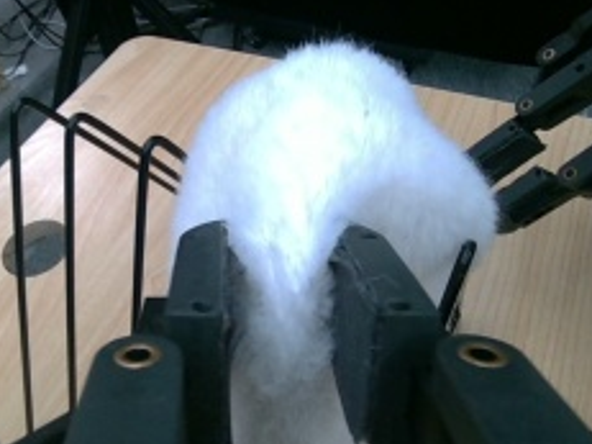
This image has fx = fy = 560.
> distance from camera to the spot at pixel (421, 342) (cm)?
7.7 centimeters
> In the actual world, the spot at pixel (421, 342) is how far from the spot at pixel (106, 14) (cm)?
141.3 centimeters
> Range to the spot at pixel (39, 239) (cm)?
37.3 centimeters
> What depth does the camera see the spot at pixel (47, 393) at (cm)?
30.0 centimeters
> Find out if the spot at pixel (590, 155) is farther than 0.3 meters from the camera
no
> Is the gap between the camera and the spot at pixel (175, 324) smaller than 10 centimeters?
yes
